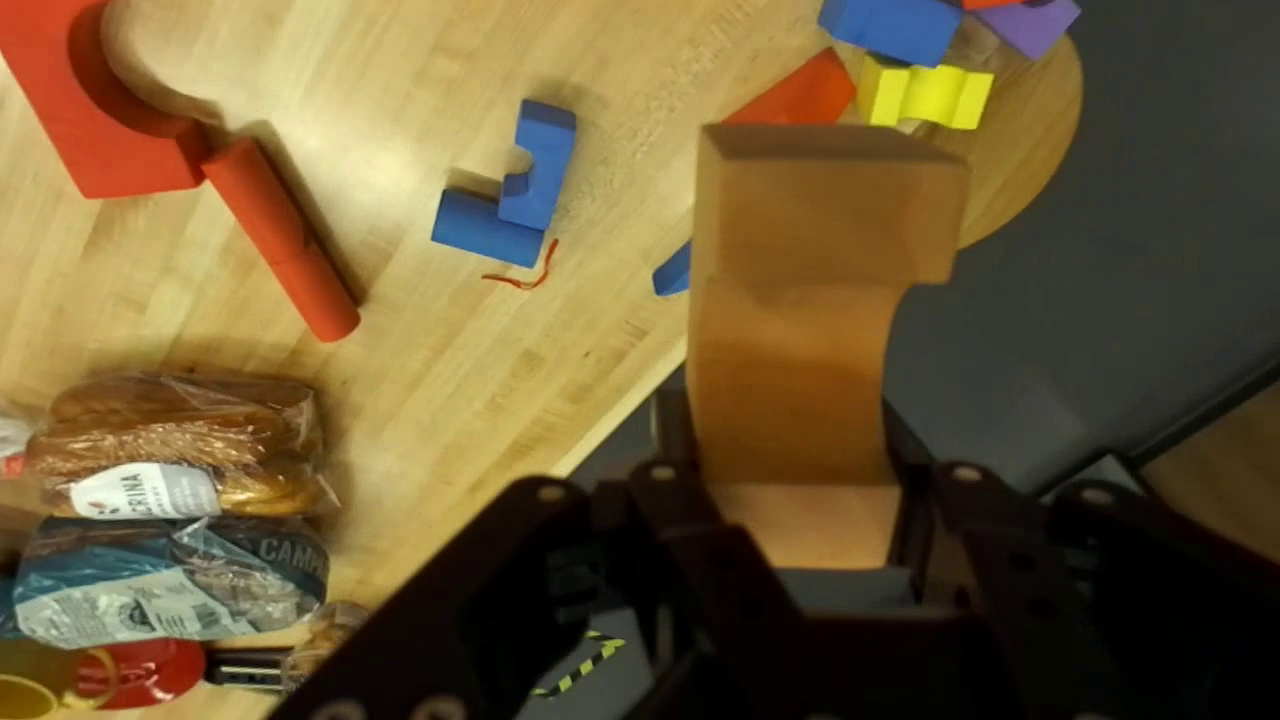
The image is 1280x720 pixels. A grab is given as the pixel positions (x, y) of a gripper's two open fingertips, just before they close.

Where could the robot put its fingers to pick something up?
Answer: [[489, 169], [569, 192]]

